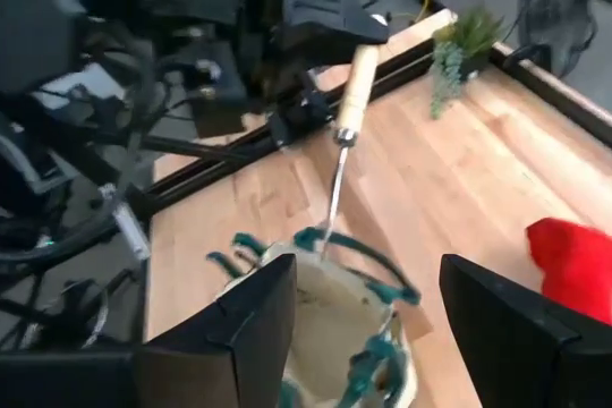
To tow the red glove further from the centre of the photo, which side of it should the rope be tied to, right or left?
right

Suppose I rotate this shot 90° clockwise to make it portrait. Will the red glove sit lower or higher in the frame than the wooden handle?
lower

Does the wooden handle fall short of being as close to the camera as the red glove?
no

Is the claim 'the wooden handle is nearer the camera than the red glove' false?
no

